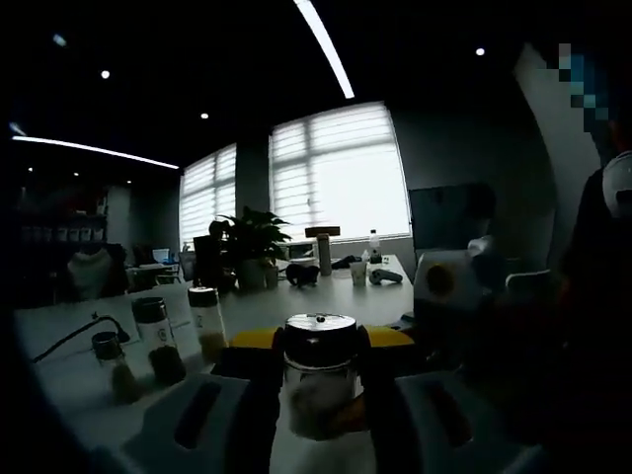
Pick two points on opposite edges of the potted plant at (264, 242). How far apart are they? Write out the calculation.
Actual size ~ 29.8 cm
Opposite edges: (225, 259), (286, 234)
Size in the image = sqrt((286 - 225)**2 + (259 - 234)**2) = 66 px
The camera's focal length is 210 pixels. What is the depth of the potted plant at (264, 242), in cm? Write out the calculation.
Depth = focal length * actual size / size in the image = 210 * 29.8 / 66 = 94.8 cm
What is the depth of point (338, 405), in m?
0.093
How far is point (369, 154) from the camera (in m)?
2.307
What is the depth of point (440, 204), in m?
1.755
